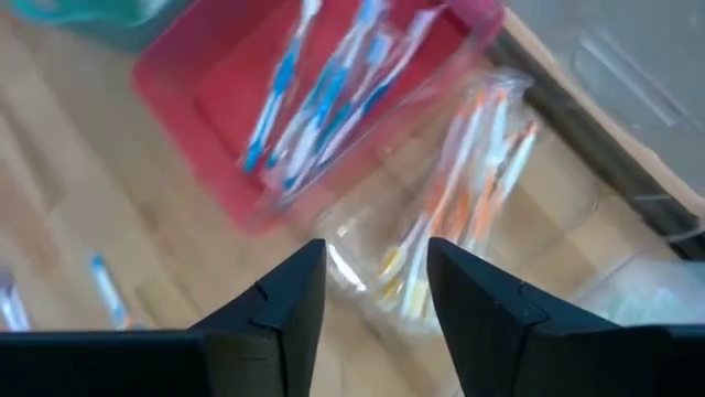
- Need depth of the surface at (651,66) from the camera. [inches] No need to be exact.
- 11 in
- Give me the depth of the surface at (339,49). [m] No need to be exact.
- 0.31 m
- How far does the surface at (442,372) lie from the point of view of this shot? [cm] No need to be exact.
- 30 cm
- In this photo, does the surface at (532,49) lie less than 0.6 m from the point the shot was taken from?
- Yep
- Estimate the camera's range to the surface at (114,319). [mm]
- 360 mm
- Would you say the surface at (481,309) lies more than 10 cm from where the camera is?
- Nope
